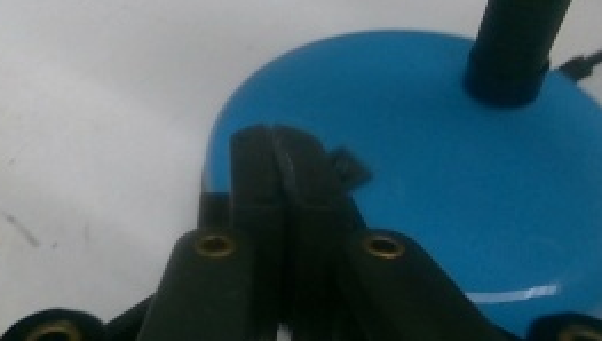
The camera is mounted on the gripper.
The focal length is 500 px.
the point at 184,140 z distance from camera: 20 cm.
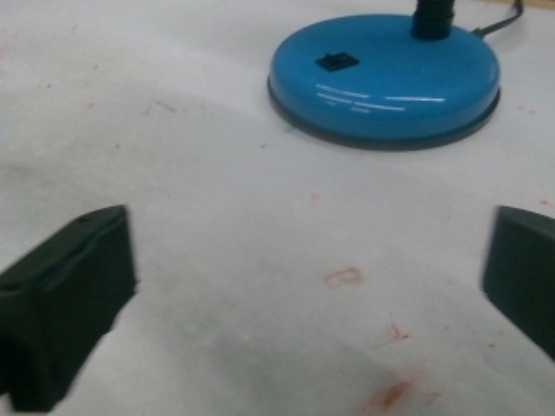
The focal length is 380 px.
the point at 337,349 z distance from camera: 12 cm.
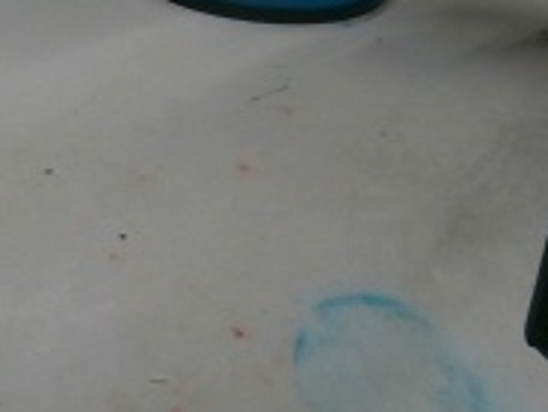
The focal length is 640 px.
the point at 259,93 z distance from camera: 26 cm.
